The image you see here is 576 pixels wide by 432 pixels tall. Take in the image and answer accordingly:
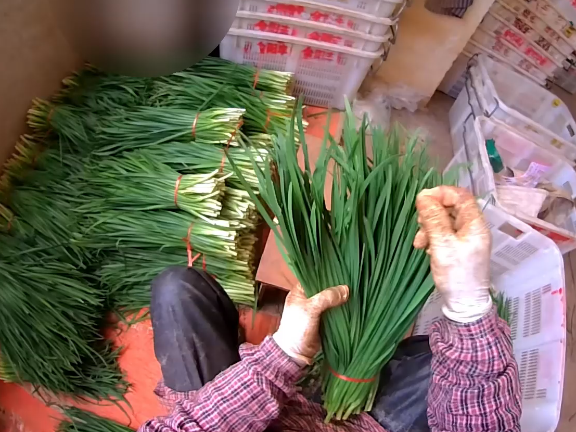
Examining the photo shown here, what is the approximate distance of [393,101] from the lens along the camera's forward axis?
144.0cm

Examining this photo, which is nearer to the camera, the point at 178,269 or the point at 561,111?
the point at 178,269

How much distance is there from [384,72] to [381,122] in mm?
246

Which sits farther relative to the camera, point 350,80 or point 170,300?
point 350,80

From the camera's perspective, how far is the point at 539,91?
1.290 m

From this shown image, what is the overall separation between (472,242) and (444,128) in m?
1.559

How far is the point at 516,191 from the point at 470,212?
100.0 cm

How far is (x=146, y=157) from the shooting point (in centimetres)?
84.9

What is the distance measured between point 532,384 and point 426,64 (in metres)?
1.432

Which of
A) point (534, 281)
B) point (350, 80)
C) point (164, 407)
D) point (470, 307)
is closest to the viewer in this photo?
point (470, 307)

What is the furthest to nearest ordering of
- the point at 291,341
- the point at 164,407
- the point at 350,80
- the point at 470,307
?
the point at 350,80, the point at 164,407, the point at 291,341, the point at 470,307

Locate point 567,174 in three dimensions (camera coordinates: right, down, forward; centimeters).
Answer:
(134.1, -20.4, 109.6)

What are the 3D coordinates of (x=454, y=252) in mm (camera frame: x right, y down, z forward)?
(149, 34, 259)

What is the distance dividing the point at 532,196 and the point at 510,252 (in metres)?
0.237

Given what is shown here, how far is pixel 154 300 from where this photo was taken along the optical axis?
49.8 centimetres

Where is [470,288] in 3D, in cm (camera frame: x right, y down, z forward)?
(16.8, 7.0, 25.9)

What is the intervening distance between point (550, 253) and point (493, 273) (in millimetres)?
275

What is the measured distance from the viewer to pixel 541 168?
102.2cm

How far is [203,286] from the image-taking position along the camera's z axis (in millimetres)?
521

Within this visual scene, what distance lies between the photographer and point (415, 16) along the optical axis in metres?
1.085

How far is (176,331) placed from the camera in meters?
0.470

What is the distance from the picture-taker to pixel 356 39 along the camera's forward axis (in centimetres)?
102.7

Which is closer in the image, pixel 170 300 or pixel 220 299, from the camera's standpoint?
pixel 170 300
